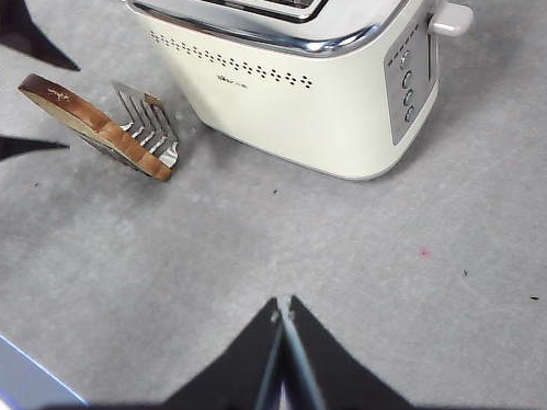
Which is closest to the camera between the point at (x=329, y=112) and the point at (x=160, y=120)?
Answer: The point at (x=329, y=112)
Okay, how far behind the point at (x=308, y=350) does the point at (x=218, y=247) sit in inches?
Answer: 15.2 in
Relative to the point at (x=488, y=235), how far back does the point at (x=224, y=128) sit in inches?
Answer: 4.2 in
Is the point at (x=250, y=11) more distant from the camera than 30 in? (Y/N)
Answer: N
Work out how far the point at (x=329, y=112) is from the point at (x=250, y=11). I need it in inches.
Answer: 3.7 in
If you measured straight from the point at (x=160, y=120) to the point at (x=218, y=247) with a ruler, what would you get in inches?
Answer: 7.3 in
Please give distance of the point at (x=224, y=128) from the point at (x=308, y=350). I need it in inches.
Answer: 17.4 in
